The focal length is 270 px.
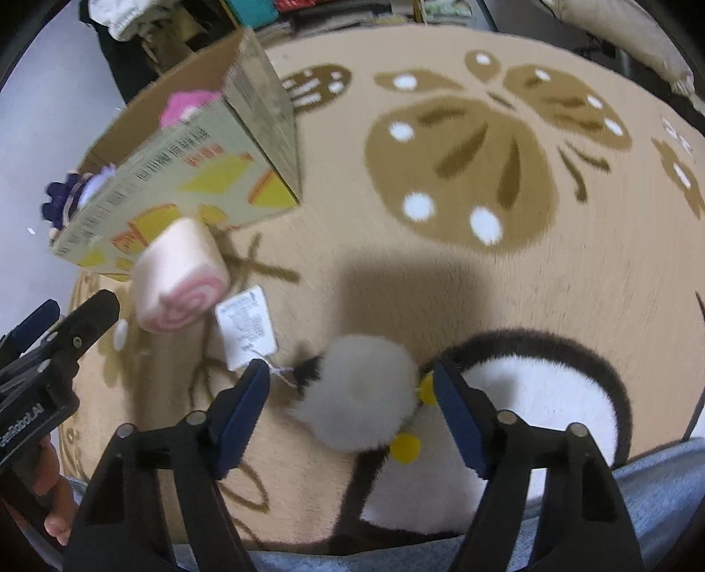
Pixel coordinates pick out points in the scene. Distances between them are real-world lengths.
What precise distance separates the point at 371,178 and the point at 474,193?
0.247 ft

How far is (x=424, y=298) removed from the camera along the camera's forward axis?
0.155 m

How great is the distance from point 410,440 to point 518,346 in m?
0.082

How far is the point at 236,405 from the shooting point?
0.077 m

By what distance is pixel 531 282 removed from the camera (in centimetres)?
14.2

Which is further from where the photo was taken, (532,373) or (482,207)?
(482,207)

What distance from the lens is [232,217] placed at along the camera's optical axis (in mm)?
187

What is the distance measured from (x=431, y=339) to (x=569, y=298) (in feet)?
0.317

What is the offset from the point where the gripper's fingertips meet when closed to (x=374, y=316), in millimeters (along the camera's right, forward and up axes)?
(12, 30, 22)

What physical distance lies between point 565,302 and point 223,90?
226 mm

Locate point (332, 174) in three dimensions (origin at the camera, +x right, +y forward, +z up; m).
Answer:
(-0.015, 0.196, 0.091)

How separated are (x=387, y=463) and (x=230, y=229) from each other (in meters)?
0.202

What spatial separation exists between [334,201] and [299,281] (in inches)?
2.51

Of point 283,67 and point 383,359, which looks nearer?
point 383,359

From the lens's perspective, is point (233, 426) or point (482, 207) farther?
point (482, 207)

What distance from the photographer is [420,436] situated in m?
0.134

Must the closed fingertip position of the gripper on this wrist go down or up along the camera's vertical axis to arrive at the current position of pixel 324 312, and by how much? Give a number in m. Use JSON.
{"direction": "up", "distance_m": 0.024}

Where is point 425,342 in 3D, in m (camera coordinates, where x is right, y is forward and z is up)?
(0.041, 0.148, -0.029)

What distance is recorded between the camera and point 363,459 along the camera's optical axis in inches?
5.42

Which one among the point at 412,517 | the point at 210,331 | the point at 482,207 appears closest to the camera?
the point at 412,517

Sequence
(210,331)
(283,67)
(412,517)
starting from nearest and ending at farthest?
1. (412,517)
2. (210,331)
3. (283,67)

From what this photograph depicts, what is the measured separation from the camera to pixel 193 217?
0.171 meters

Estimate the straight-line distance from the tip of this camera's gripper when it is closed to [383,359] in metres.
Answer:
0.026

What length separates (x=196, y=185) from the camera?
143mm

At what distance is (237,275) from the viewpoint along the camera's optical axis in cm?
19.2

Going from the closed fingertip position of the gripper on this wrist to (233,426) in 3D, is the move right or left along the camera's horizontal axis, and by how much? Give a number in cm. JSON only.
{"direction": "left", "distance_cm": 3.8}

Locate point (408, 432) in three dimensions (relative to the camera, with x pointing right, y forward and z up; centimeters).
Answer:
(3.2, 13.6, -7.9)
